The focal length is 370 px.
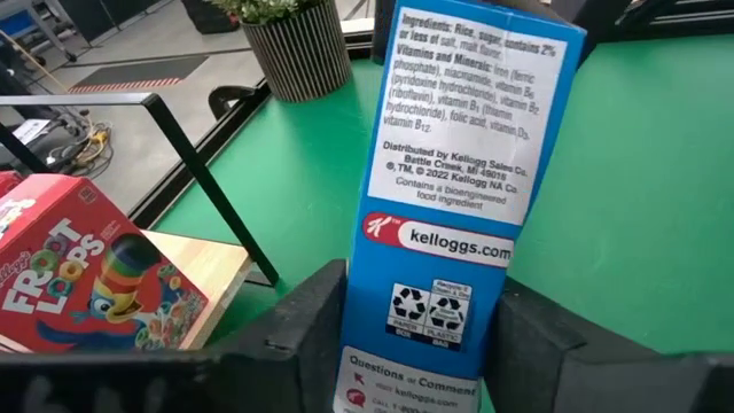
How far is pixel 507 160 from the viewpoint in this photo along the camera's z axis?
7.8cm

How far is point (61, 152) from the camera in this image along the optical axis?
250.7 centimetres

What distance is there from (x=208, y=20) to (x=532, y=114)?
172.88 inches

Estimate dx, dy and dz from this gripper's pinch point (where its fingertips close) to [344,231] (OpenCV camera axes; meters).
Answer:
(-0.034, 0.001, 0.239)

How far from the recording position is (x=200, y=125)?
2450 mm

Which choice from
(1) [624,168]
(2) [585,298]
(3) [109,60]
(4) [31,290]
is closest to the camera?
(4) [31,290]

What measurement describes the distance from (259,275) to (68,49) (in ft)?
18.33

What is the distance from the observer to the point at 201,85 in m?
2.89

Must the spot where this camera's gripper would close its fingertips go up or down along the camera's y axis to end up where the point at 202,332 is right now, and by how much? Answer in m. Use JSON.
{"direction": "down", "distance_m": 0.065}

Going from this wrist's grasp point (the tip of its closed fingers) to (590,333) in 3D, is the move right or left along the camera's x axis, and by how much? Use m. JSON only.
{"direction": "right", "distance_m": 0.028}

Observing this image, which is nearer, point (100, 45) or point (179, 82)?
point (179, 82)

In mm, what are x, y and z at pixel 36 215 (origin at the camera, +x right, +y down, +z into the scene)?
(-154, 2, 169)

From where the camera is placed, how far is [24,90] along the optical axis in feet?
9.02

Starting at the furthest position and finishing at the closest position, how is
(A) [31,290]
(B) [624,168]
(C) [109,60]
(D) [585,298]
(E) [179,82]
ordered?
(C) [109,60] > (E) [179,82] > (B) [624,168] > (D) [585,298] > (A) [31,290]

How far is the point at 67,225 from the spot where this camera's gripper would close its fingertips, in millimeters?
173

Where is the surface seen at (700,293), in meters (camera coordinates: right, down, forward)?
(0.215, 0.054, 0.239)

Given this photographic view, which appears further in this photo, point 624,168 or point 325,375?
point 624,168

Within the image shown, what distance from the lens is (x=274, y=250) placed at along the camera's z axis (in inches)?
13.81

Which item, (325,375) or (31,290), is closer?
(325,375)

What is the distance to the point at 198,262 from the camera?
11.66 inches

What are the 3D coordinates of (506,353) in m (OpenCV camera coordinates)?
(0.028, 0.030, 0.076)

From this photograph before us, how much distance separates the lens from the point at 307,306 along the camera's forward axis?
0.07 metres

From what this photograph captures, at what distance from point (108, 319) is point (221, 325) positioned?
113mm

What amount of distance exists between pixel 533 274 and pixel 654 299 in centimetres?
7.4

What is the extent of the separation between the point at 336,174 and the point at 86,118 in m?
3.26

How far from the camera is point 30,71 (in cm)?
304.5

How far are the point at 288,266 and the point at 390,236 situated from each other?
0.870 ft
